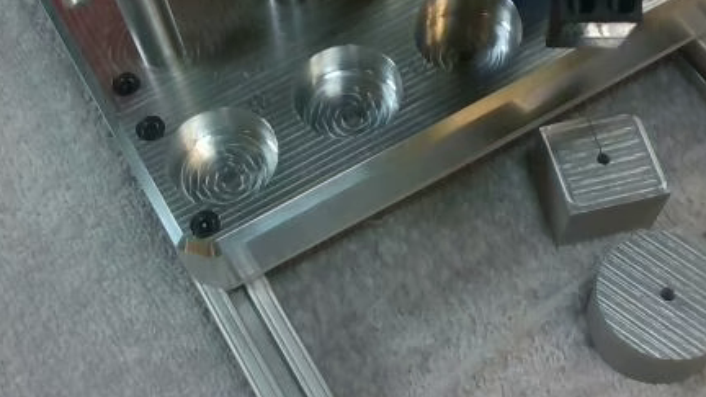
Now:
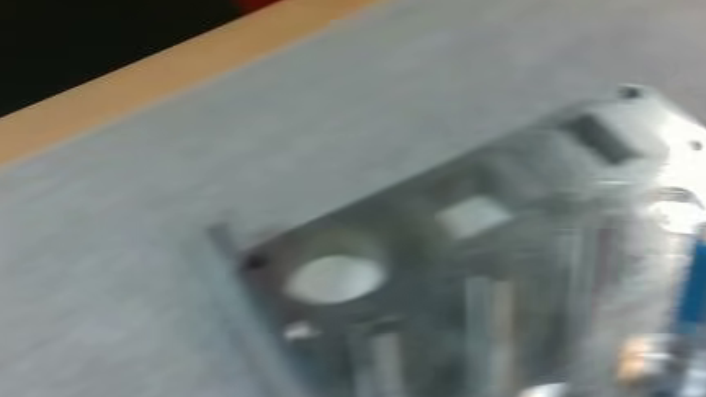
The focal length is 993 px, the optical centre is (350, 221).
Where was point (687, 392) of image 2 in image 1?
[489, 52]
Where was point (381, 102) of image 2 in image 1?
out of view
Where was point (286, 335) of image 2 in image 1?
[65, 3]
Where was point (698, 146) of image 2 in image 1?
out of view
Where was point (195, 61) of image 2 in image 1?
out of view
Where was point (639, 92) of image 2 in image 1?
out of view
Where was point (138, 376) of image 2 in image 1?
out of view
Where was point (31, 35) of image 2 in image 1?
out of view
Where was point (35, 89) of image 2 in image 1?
out of view
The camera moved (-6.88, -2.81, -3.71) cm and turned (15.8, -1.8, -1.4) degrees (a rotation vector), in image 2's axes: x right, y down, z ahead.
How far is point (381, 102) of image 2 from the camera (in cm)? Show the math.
Match in image 1: out of view, so can't triangulate
Estimated depth ≈ 59.6 cm
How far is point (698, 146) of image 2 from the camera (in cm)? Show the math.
Match in image 1: out of view, so can't triangulate
Estimated depth ≈ 47.8 cm
